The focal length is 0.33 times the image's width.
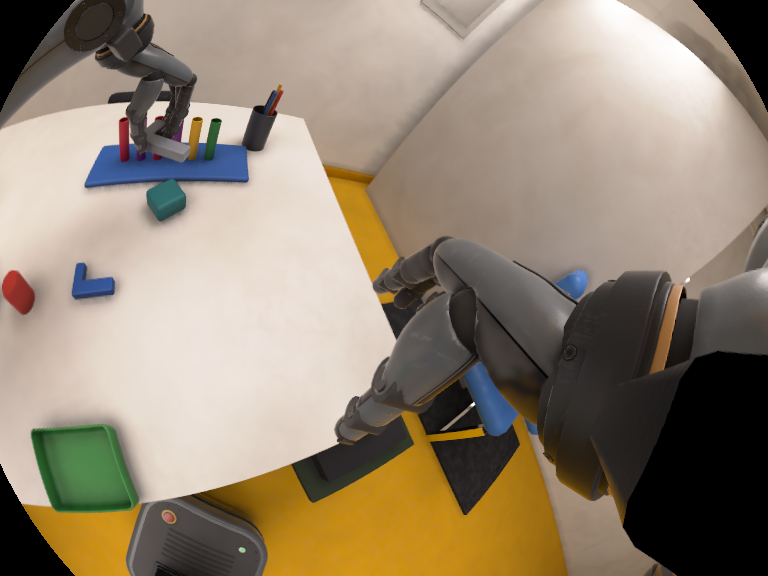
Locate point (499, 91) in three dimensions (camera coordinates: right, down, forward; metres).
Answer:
(0.695, -1.182, 1.098)

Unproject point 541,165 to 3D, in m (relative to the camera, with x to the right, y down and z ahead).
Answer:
(0.818, -0.637, 1.040)

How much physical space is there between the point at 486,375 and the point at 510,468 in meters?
1.25

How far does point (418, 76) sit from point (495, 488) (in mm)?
2927

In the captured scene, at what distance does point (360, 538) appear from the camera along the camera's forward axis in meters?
0.75

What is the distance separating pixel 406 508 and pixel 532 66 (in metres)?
2.52

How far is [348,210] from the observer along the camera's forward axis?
1.82 metres

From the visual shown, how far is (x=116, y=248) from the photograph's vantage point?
0.23 m

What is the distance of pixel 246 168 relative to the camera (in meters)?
0.43

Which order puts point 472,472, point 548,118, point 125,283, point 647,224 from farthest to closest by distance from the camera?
1. point 472,472
2. point 548,118
3. point 647,224
4. point 125,283

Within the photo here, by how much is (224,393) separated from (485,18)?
2.19 metres

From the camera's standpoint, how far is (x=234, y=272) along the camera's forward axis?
1.127 feet

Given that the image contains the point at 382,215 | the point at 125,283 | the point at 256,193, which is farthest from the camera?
the point at 382,215

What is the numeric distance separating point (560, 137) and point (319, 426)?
151.7 cm

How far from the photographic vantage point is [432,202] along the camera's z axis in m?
1.60

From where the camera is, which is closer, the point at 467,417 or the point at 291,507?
the point at 291,507

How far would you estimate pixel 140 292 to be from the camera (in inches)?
9.29

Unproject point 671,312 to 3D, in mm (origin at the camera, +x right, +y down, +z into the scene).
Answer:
(58, 5, 27)

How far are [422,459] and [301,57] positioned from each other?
91.10 inches

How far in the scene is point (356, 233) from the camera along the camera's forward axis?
174.2 cm

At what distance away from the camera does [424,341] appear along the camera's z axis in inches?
3.48

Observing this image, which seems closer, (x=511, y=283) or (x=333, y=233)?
(x=511, y=283)

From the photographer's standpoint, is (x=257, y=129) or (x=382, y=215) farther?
(x=382, y=215)
